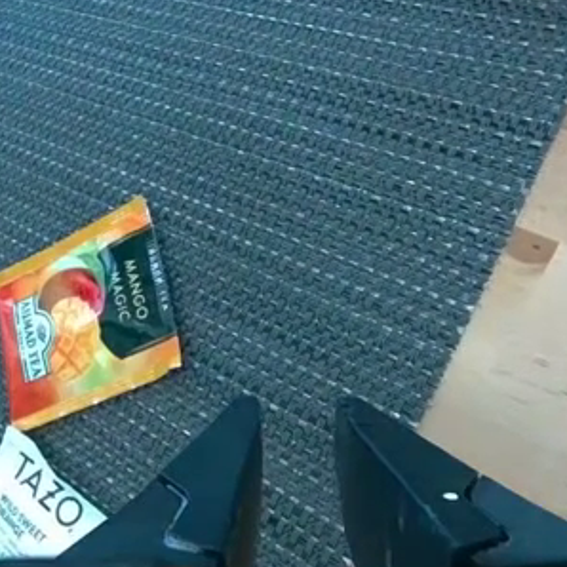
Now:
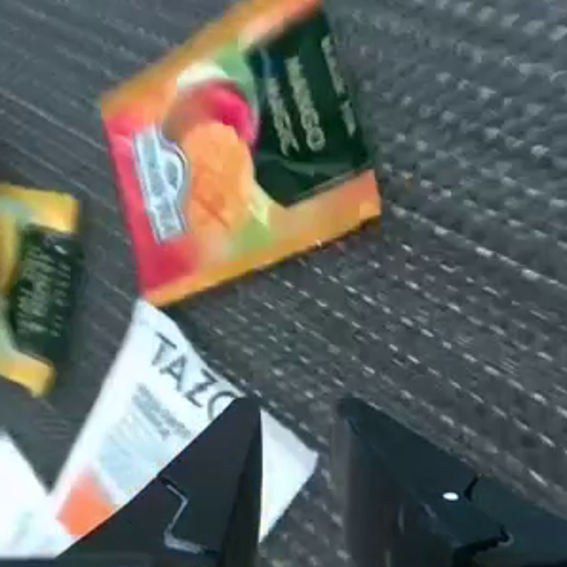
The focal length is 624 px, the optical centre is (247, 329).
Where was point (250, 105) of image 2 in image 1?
[100, 287]
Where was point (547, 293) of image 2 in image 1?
[282, 418]
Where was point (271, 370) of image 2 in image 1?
[105, 479]
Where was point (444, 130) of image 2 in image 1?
[223, 312]
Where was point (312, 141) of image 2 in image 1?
[140, 314]
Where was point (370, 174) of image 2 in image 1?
[176, 337]
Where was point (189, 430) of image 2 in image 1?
[41, 530]
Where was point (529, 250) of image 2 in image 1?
[273, 391]
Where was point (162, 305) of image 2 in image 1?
[26, 430]
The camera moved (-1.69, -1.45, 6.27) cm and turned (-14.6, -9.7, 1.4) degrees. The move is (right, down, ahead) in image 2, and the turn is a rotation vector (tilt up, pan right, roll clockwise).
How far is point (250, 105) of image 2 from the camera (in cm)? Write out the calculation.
Match in image 1: (100, 287)
Lens distortion: small
Corrected for the turn = (100, 287) rotated by (14.6, 9.7, -1.4) degrees = (201, 126)
Shift in x = 201 - 250 = -49 px
Pixels from centre = 201 - 247 = -46 px
Depth = (focal length · move right - pixels from centre · move ahead) / shift = (624 · (-1.69) - (-46) · 6.27) / (-49) = (-1054.56 - (-288.42)) / (-49) = -766.14 / (-49) = 15.6 cm
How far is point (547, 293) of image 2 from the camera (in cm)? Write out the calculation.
Match in image 1: (282, 418)
Lens distortion: small
Corrected for the turn = (282, 418) rotated by (14.6, 9.7, -1.4) degrees = (391, 256)
Shift in x = 391 - 547 = -156 px
Pixels from centre = 391 - 247 = 144 px
Depth = (focal length · move right - pixels from centre · move ahead) / shift = (624 · (-1.69) - 144 · 6.27) / (-156) = (-1054.56 - 902.88) / (-156) = -1957.44 / (-156) = 12.5 cm
